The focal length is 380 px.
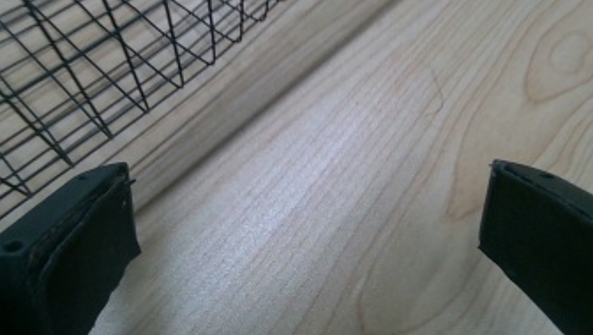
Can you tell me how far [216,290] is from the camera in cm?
10.3

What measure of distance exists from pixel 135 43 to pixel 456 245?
0.126 metres

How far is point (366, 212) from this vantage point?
11.8 centimetres

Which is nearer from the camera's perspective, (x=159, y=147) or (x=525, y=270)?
(x=525, y=270)

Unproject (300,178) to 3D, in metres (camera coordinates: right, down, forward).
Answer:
(0.001, 0.003, 0.120)

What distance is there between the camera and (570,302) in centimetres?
7.4

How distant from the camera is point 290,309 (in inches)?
4.07

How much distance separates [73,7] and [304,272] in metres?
0.131

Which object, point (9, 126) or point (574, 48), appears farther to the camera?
point (574, 48)

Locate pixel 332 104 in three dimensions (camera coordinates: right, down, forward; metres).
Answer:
(0.012, -0.022, 0.133)

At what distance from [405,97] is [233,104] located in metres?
0.061

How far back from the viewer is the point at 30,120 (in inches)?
4.61

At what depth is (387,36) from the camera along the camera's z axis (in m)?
0.151

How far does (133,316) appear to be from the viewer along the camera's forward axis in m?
0.098

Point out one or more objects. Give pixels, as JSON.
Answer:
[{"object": "basket mesh", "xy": [25, 41]}]

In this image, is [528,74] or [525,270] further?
[528,74]

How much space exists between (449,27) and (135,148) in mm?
129

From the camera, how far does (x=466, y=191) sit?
0.411 ft
